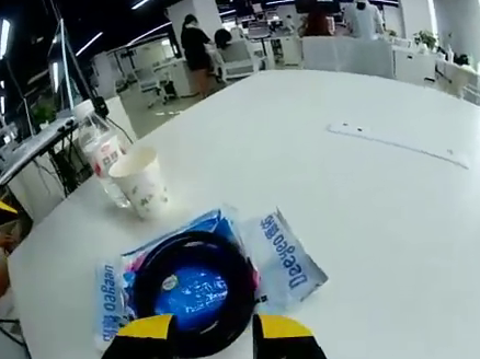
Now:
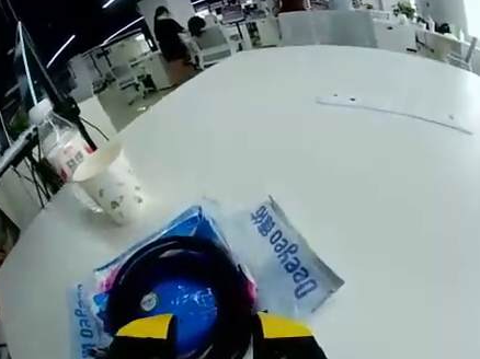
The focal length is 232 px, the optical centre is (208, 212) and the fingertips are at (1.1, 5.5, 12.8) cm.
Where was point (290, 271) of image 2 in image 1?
[287, 267]
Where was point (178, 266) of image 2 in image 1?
[197, 255]
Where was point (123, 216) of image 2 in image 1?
[149, 212]
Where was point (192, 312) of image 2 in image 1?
[205, 294]
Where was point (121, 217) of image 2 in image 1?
[146, 213]
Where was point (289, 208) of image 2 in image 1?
[292, 219]
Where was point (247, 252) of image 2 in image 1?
[254, 249]
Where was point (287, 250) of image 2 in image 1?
[286, 250]
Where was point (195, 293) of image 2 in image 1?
[210, 278]
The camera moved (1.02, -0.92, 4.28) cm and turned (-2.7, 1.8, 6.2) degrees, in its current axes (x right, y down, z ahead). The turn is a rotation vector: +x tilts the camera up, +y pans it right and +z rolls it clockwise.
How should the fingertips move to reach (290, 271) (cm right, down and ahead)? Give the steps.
Match in image 1: (287, 267)
Lens distortion: small
Corrected for the turn = (287, 267) rotated by (2.7, -1.8, -6.2) degrees = (283, 247)
Parallax in y = 247 - 271 = -24 px
Pixels from centre = 247 - 212 = 35 px
Depth = (focal length * move down - pixels from centre * move ahead) / parallax = (232 * (-0.92) - 35 * 4.28) / (-24) = (-213.44 - 149.8) / (-24) = -363.24 / (-24) = 15.1 cm
Right of the camera ~ 5.8 cm
Down from the camera ~ 4.2 cm
From the fingertips = (right, down, depth) - fingertips = (5.8, 4.2, 15.1) - (1.1, 5.5, 12.8) = (4.7, -1.3, 2.3) cm
Between the fingers? no
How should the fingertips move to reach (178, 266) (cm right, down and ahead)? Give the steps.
Match in image 1: (197, 255)
Lens distortion: small
Corrected for the turn = (197, 255) rotated by (2.7, -1.8, -6.2) degrees = (194, 245)
Parallax in y = 245 - 266 = -21 px
Pixels from centre = 245 - 212 = 33 px
Depth = (focal length * move down - pixels from centre * move ahead) / parallax = (232 * (-0.92) - 33 * 4.28) / (-21) = (-213.44 - 141.24) / (-21) = -354.68 / (-21) = 16.9 cm
Right of the camera = (x - centre x) * depth / focal length = (178 - 208) * 16.9 / 232 = -2.2 cm
Down from the camera = (y - centre y) * depth / focal length = (266 - 212) * 16.9 / 232 = 3.9 cm
From the fingertips = (right, down, depth) - fingertips = (-2.2, 3.9, 16.9) - (1.1, 5.5, 12.8) = (-3.3, -1.6, 4.1) cm
Between the fingers? no
